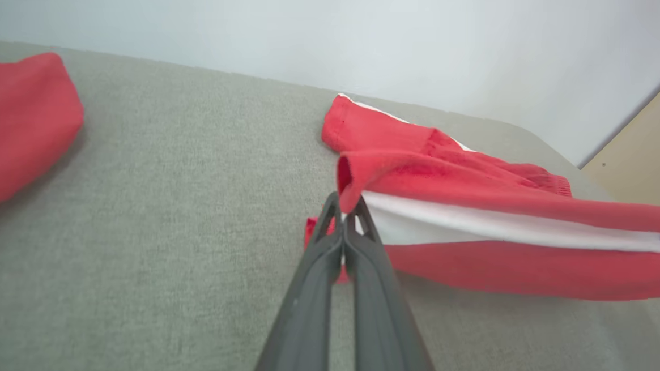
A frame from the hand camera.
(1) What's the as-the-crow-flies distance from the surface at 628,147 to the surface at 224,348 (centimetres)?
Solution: 164
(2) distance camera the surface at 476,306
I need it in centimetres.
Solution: 21
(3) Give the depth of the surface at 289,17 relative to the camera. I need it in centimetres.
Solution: 50
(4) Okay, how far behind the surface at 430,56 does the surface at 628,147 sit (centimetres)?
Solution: 44
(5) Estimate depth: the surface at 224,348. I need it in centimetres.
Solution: 14
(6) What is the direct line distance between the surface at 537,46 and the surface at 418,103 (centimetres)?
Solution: 35
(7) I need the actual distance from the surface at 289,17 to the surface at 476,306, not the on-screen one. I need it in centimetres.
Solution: 54
